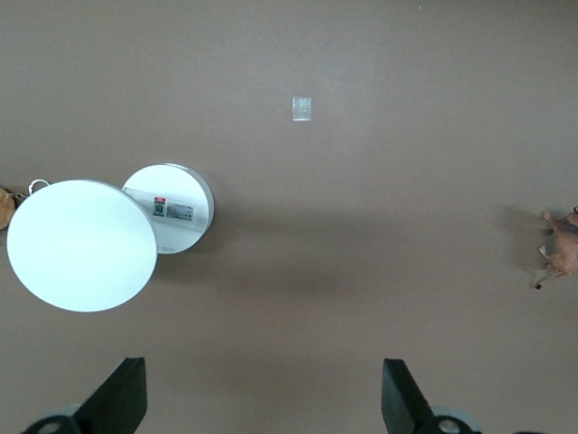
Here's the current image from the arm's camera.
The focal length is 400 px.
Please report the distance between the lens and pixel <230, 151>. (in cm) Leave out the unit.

53.8

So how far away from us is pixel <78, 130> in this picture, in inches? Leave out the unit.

20.9

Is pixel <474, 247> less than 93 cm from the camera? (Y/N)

Y

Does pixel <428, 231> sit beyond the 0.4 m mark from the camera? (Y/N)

Y

